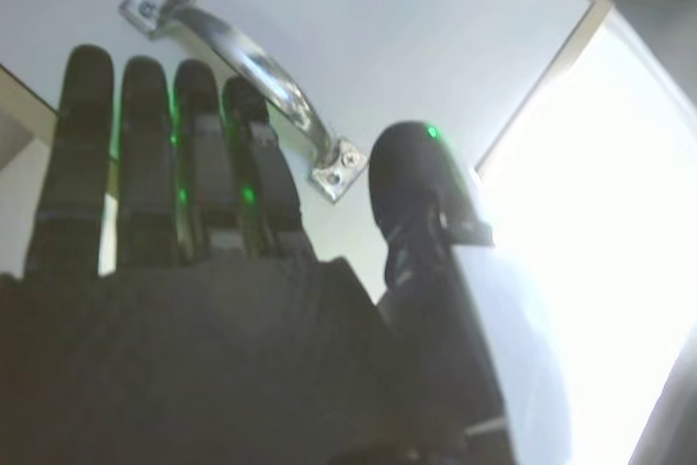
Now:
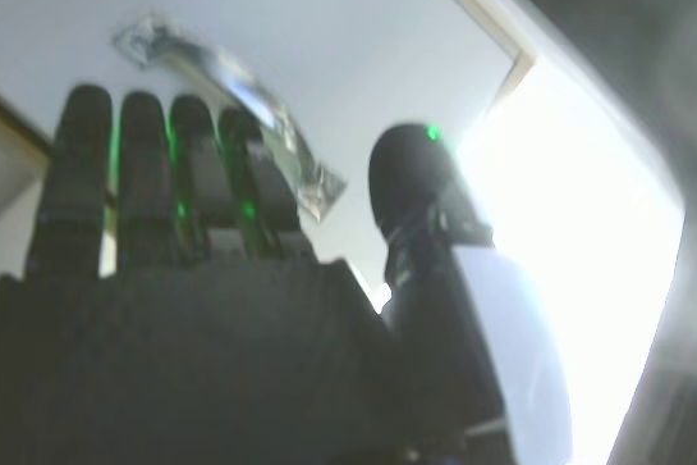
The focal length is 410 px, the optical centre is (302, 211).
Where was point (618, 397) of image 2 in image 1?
[649, 387]
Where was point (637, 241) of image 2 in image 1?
[680, 224]
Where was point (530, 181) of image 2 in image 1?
[572, 155]
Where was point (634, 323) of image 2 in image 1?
[671, 310]
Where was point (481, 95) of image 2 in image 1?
[555, 45]
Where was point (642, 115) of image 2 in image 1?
[694, 88]
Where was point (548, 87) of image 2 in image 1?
[596, 53]
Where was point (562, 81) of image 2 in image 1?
[612, 46]
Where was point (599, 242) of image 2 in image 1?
[641, 224]
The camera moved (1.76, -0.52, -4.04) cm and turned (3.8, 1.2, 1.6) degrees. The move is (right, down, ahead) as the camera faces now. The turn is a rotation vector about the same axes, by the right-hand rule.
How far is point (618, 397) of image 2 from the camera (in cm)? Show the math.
Same point in image 1: (649, 387)
Lens distortion: too large to triangulate
Estimated depth ~ 59.1 cm
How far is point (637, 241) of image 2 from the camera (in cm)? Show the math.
Same point in image 1: (680, 224)
Lens distortion: too large to triangulate
Estimated depth ~ 63.3 cm
